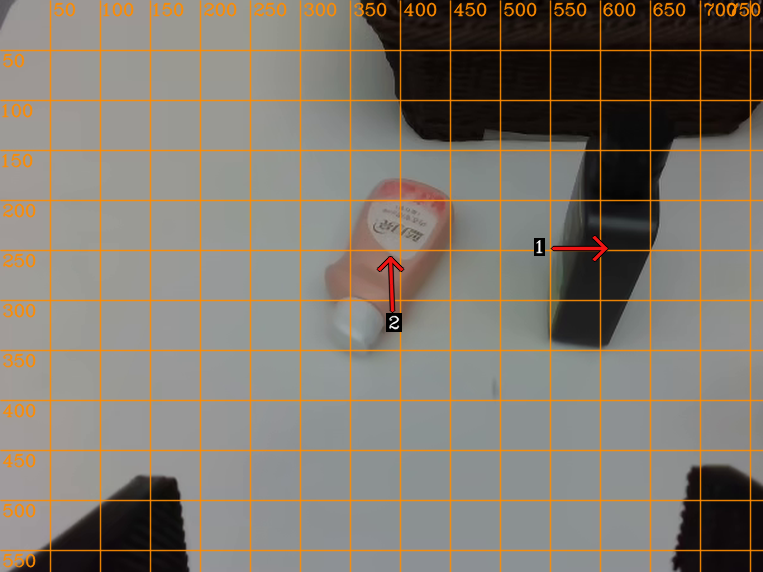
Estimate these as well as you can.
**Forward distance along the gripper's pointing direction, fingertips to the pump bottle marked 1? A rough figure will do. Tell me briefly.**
Around 0.24 m to go.

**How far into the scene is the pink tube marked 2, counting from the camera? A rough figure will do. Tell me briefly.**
The depth is 0.43 m.

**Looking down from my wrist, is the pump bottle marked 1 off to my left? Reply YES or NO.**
NO

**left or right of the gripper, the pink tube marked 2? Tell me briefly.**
Should be left.

